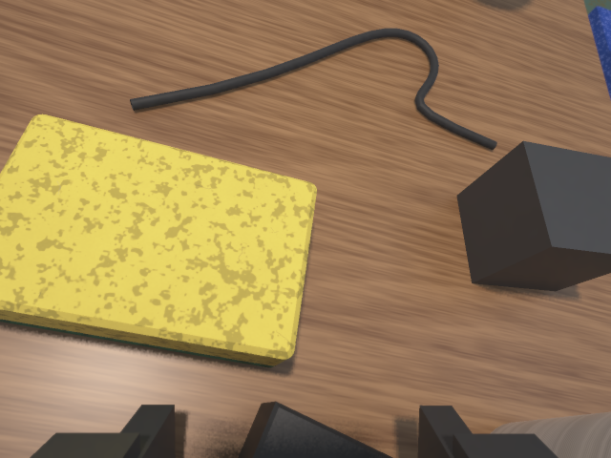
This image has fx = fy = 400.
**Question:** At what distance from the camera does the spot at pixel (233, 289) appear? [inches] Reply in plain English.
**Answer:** I'd estimate 4.9 inches.

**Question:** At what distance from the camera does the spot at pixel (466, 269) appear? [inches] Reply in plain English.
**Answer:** I'd estimate 7.3 inches.

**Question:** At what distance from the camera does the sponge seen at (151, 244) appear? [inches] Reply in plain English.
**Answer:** I'd estimate 4.9 inches.

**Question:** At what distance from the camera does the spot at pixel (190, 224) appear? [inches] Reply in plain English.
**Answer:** I'd estimate 5.1 inches.

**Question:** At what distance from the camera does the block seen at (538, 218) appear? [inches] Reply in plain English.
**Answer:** I'd estimate 5.9 inches.

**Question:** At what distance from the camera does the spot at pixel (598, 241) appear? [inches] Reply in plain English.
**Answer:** I'd estimate 5.9 inches.

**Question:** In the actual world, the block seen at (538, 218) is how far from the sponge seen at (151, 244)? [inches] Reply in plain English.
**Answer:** 5.5 inches or so.

